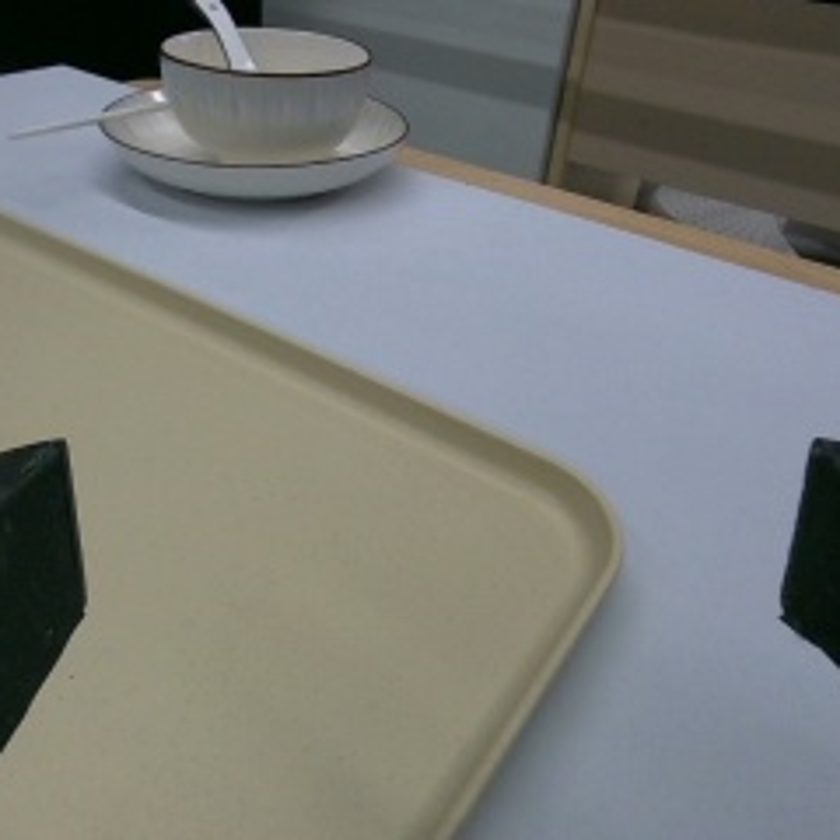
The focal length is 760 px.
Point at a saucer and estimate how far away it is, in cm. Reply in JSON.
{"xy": [211, 183], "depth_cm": 39.0}
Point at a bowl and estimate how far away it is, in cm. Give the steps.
Location: (278, 113)
Opposite edges: (166, 94), (365, 94)
Apparent size = 365 - 166 = 199 px
True size ≈ 10.4 cm
Distance = focal length · true size / apparent size = 760 · 10.4 / 199 = 39.7 cm
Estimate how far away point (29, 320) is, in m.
0.302
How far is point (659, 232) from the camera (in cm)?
47.2
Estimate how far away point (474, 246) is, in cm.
38.9
